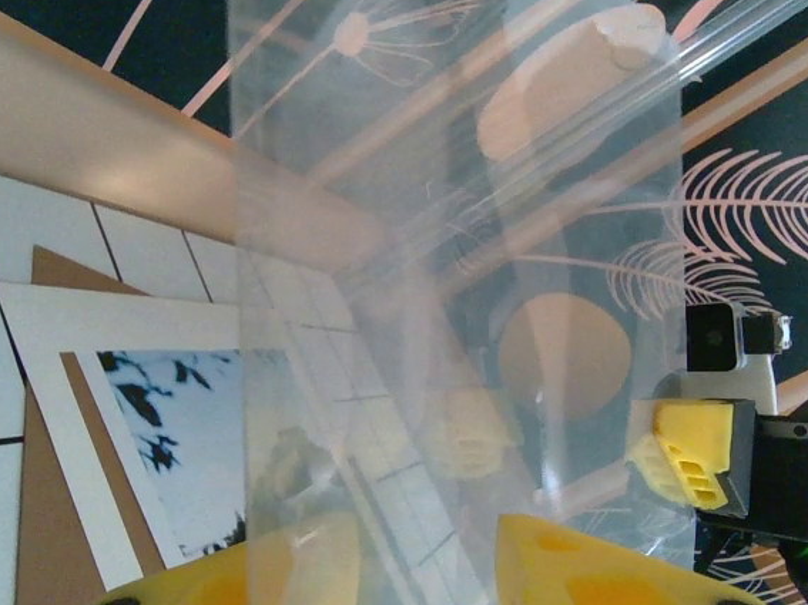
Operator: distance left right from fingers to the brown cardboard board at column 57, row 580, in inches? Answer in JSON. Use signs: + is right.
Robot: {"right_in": -7.4}
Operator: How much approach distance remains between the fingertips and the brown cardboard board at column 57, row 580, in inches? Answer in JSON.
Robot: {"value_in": 5.2}
